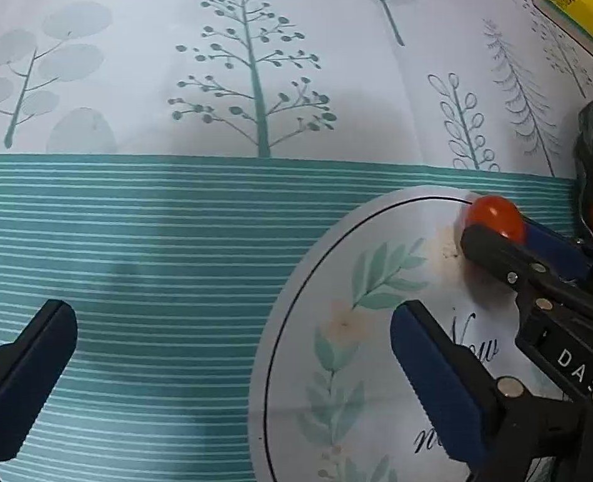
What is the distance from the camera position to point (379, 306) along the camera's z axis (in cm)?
16.9

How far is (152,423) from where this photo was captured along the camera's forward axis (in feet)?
0.434

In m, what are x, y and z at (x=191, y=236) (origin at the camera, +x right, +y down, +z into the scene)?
(-0.043, -0.001, 0.155)

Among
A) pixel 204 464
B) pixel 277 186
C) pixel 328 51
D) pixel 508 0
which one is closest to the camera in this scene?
pixel 204 464

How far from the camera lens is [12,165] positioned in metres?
0.140

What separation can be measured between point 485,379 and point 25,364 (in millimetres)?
107

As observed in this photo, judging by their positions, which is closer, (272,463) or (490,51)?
(272,463)

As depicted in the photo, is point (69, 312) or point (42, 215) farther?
point (42, 215)

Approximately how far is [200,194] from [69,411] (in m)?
0.109

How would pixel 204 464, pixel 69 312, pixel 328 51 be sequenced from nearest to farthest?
pixel 69 312 < pixel 204 464 < pixel 328 51

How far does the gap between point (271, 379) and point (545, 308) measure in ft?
0.349

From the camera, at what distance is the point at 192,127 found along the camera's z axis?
6.59 inches

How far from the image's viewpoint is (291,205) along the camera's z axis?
6.68 inches

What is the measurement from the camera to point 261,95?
18.1cm

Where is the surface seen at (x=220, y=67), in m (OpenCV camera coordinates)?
(-0.037, -0.089, 0.180)

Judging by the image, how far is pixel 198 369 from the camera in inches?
5.63

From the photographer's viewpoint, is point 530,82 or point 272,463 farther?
point 530,82

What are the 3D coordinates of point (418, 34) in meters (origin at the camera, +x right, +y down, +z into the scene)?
(0.089, -0.136, 0.226)

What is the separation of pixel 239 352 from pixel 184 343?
0.022 m

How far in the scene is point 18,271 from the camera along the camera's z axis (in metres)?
0.131

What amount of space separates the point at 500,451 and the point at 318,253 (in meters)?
0.118

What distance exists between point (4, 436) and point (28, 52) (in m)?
0.196

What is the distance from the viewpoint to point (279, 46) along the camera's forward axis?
19.3 cm
